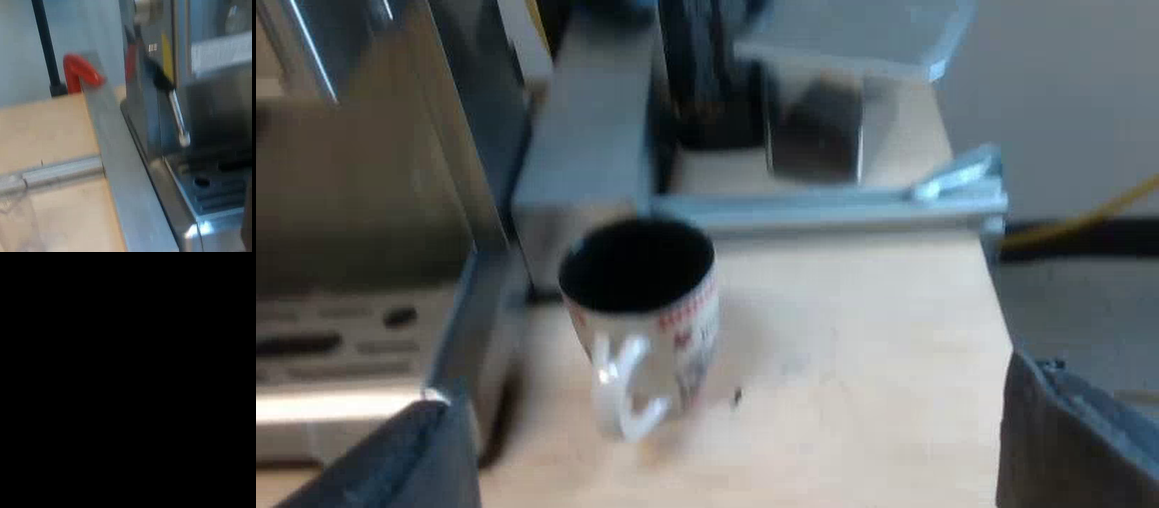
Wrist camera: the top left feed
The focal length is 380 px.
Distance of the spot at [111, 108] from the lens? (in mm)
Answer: about 640 mm
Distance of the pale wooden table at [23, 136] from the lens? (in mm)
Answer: about 690 mm
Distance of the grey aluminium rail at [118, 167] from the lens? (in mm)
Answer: about 493 mm
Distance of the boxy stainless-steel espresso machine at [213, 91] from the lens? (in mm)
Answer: about 492 mm
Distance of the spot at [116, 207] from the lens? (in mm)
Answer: about 432 mm
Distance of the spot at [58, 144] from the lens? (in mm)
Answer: about 659 mm
